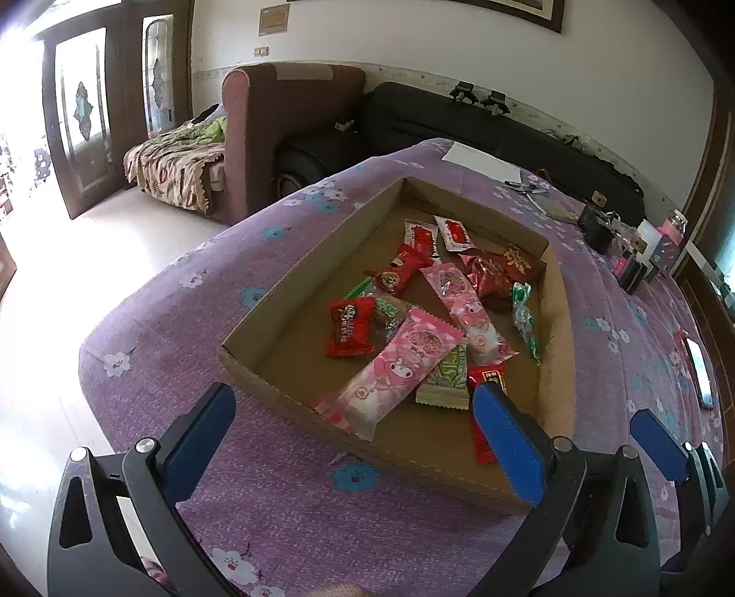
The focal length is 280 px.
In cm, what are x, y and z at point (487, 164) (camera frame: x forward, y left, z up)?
(55.7, -31.3, 32.2)

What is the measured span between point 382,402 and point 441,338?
57 mm

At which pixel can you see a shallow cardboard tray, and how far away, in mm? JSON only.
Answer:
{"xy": [294, 276], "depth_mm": 186}

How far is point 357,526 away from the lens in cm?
11.0

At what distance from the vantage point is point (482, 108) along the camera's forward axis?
1.185 m

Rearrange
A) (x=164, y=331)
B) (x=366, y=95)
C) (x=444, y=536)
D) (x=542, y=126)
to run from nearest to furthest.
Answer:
(x=444, y=536) → (x=164, y=331) → (x=542, y=126) → (x=366, y=95)

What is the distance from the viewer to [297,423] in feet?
0.466

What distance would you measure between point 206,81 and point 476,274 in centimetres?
325.3

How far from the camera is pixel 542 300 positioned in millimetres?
246

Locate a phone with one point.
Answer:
(701,372)

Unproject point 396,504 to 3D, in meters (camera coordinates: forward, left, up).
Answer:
(0.121, -0.022, -0.108)

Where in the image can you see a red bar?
(487, 381)

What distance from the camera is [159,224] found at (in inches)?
58.32

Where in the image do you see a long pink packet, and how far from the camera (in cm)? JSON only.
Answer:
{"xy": [400, 368], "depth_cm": 15.8}

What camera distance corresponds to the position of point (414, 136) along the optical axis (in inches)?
53.54

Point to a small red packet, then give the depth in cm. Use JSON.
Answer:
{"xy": [349, 326], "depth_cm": 18.1}

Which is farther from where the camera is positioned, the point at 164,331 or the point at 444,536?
the point at 164,331

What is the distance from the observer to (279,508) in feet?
0.362

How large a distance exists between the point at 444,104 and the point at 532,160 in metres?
0.563

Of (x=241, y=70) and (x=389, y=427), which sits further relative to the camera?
(x=241, y=70)

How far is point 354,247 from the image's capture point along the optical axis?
259 millimetres

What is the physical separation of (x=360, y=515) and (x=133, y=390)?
0.508ft

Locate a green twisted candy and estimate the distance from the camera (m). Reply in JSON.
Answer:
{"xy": [524, 322], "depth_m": 0.202}
